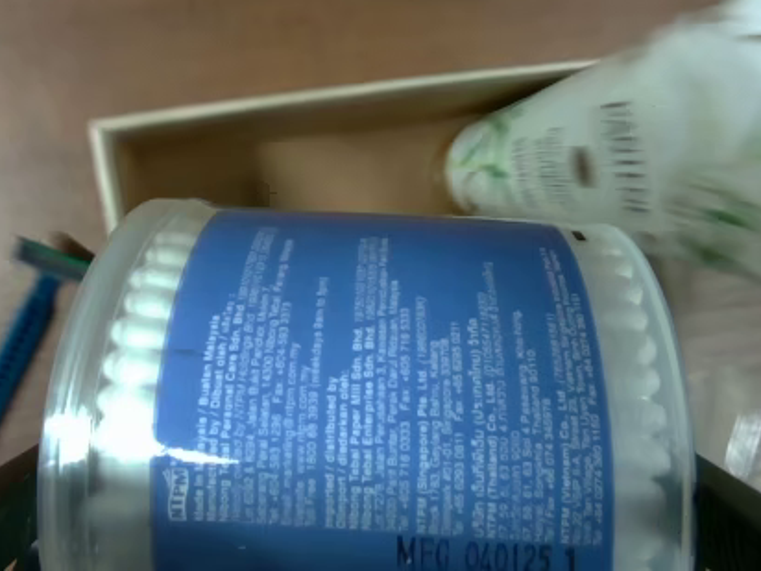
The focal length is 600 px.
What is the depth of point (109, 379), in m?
0.069
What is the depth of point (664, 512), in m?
0.067
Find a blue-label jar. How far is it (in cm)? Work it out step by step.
Location: (370, 392)
Edges: (52, 386), (682, 386)
Apparent span = 682 - 52 = 630 px
Real span ≈ 7.5 cm
Depth = focal length × real span / apparent span = 600 × 7.5 / 630 = 7.1 cm
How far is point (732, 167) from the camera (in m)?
0.126
